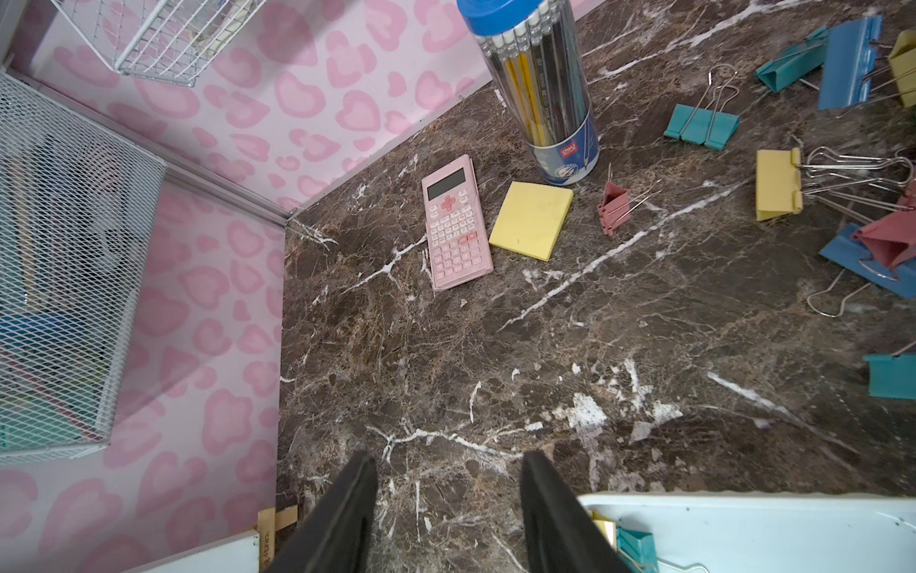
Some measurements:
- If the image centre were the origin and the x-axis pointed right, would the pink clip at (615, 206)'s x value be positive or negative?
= positive
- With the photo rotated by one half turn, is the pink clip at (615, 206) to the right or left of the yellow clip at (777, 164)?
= right
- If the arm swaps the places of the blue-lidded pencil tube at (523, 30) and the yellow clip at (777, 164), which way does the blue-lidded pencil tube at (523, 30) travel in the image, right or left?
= right
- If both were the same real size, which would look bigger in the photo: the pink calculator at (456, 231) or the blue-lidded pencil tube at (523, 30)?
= the blue-lidded pencil tube
